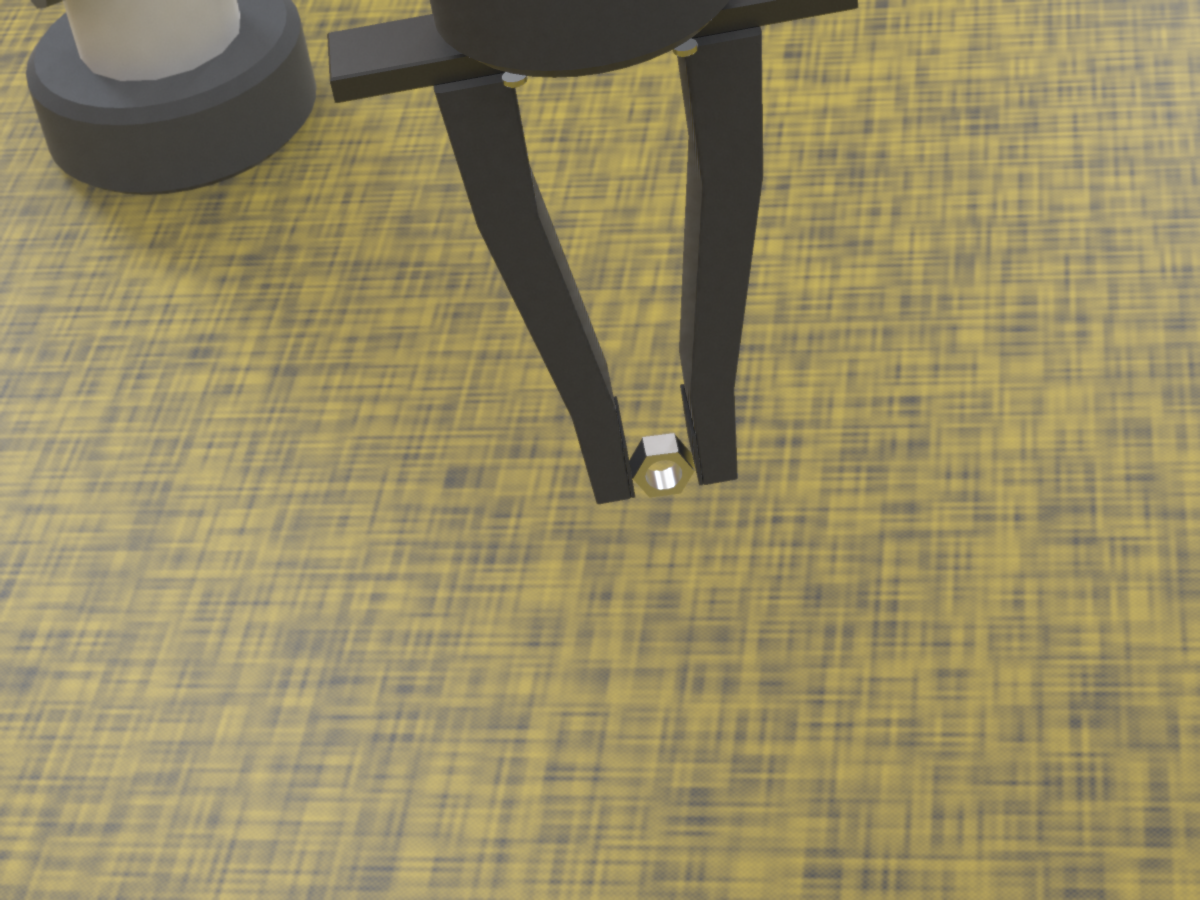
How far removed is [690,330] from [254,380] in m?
0.247

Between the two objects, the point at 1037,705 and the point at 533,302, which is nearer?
the point at 533,302

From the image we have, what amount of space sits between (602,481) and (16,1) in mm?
484

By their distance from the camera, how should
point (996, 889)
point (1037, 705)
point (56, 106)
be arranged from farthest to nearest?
point (56, 106), point (1037, 705), point (996, 889)

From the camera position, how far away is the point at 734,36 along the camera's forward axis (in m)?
0.517

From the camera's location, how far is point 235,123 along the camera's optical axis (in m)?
0.850

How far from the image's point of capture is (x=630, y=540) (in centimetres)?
70.4

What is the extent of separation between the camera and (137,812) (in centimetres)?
65.2

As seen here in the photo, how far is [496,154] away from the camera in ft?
1.728

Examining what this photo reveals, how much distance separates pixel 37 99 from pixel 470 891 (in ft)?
1.196

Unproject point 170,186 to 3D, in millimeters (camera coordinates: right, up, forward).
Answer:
(-143, 88, 856)

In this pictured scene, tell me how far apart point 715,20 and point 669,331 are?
26.0cm

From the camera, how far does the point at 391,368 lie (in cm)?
77.6

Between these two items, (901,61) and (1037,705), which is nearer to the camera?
(1037,705)

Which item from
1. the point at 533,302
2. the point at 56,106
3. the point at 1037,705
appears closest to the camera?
the point at 533,302

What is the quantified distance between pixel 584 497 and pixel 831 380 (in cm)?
8.3

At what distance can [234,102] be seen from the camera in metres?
0.846

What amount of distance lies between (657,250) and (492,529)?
0.430ft

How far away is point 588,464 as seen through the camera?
1.906 ft

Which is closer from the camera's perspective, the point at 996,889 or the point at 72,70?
the point at 996,889

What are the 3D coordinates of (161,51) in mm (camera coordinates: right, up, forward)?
(-144, 131, 846)

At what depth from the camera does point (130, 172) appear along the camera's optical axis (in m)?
0.854

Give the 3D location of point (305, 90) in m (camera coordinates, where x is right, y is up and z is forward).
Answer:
(-0.100, 0.123, 0.876)
